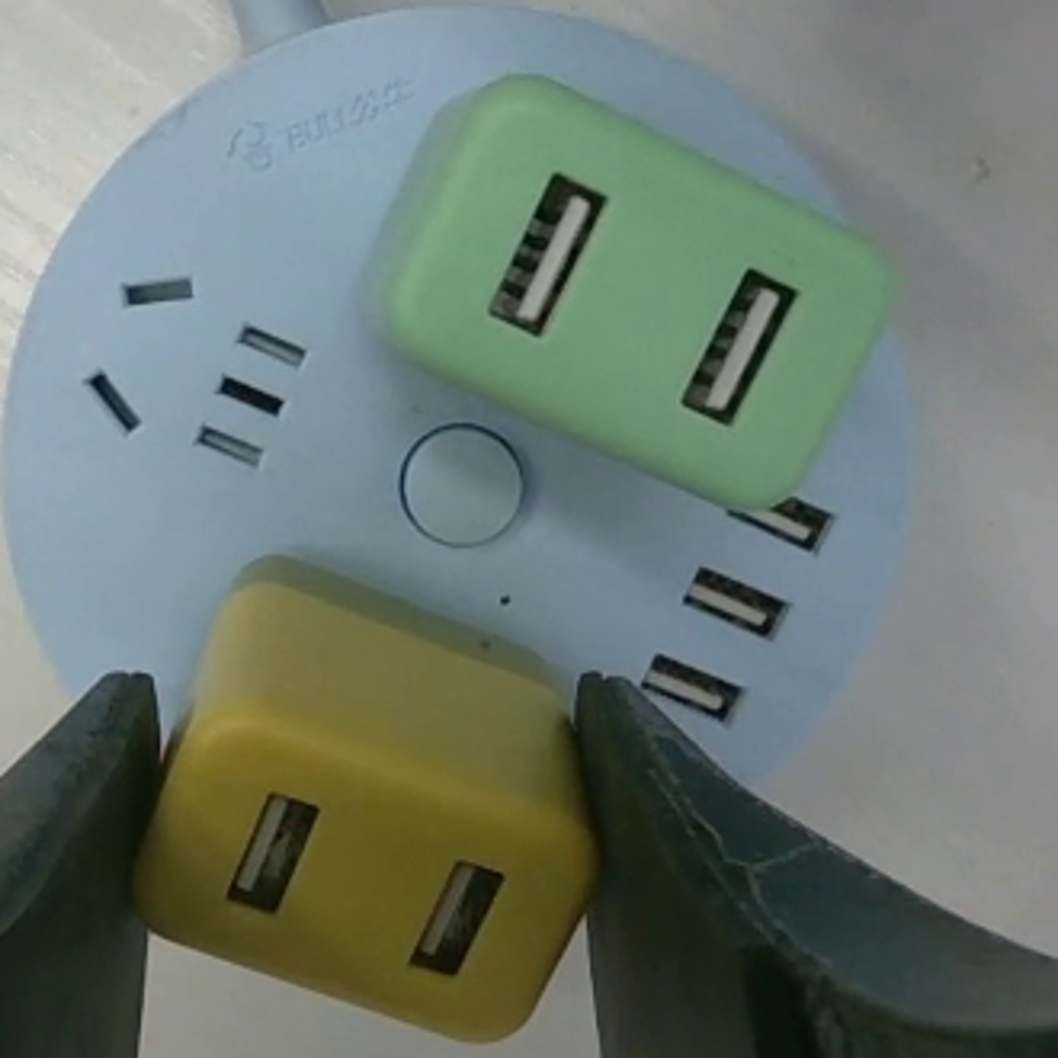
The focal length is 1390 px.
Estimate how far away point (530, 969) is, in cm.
12.6
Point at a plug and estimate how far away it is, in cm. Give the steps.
Pixel: (604, 280)
Endpoints: (560, 428), (691, 153)
Apparent size = √((691 - 560)² + (428 - 153)²) = 305 px
Actual size ≈ 2.4 cm
Depth = focal length · actual size / apparent size = 1390 · 2.4 / 305 = 10.9 cm
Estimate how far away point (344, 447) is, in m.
0.160
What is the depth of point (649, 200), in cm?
11.1
